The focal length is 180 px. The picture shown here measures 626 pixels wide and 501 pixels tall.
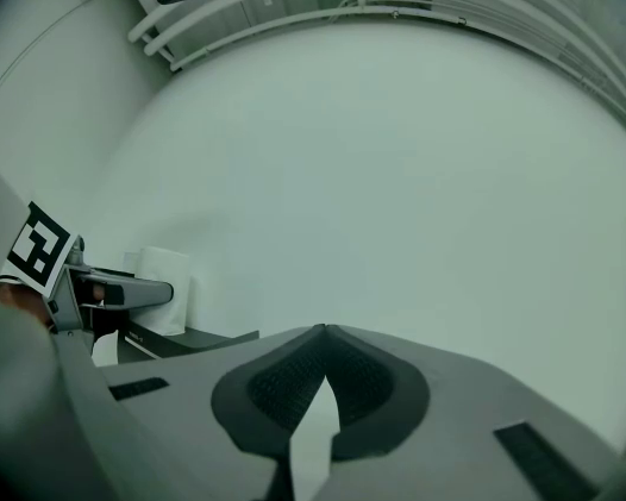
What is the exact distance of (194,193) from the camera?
11.78 inches

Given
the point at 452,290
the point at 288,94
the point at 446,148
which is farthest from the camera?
the point at 288,94

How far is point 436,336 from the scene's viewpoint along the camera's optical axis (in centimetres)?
16.9

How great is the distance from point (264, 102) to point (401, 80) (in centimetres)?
30.5

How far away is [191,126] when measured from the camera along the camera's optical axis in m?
0.371

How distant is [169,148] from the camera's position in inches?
14.77

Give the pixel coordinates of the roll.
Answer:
[181, 270]

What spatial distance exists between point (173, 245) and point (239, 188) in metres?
0.160

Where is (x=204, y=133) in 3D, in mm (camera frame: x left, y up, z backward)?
(268, 274, -347)

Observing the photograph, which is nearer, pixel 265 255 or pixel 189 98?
pixel 265 255

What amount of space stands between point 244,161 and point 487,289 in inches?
16.32

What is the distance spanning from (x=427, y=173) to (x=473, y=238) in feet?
0.360

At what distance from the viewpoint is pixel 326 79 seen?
0.298m

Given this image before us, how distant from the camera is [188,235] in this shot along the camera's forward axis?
275 mm

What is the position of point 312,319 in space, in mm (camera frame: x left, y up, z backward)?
(1, -79, -202)

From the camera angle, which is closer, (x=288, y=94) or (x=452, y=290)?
(x=452, y=290)

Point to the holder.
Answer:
(183, 343)

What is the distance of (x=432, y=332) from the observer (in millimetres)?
170

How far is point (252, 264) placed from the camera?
232 millimetres
